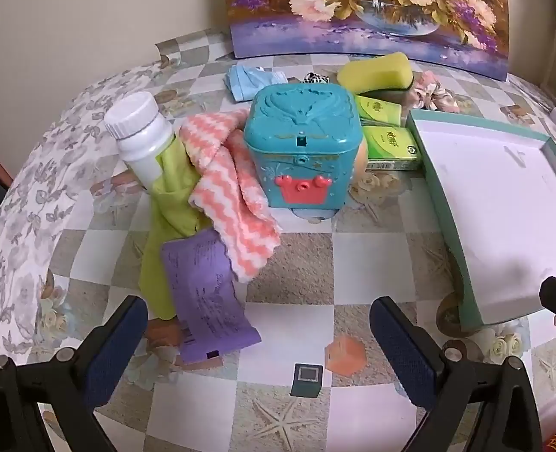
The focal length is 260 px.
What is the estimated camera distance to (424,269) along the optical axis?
0.19 metres

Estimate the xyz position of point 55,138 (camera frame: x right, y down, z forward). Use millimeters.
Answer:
(-471, -188, 390)

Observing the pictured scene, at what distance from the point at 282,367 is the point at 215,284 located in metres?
0.08

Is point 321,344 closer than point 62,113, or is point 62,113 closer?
point 321,344

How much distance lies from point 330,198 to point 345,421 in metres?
0.17

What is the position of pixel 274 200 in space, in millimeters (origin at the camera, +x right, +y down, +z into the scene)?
(-3, -22, 227)

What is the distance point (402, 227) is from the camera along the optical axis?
216 mm

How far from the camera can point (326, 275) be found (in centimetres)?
20.1

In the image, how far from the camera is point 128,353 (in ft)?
0.26

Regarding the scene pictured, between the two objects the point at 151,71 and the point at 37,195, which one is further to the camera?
the point at 151,71

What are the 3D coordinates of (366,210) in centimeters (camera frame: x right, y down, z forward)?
(8.0, -1.3, 22.8)

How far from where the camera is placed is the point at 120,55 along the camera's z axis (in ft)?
1.56

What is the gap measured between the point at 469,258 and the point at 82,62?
2.933 ft

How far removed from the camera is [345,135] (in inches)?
6.26

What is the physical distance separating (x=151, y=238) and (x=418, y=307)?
9.33 inches

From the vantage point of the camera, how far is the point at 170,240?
0.724 feet

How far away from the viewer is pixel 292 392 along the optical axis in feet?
0.52

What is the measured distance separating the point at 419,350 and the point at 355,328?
0.11 meters

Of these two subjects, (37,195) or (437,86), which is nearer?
(437,86)

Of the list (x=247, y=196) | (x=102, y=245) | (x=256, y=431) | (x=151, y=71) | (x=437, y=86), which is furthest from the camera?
(x=151, y=71)

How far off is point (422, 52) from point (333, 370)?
53.0 centimetres

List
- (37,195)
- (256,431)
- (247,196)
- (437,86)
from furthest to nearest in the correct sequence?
(37,195) > (437,86) > (247,196) > (256,431)

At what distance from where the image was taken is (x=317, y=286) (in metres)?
0.20
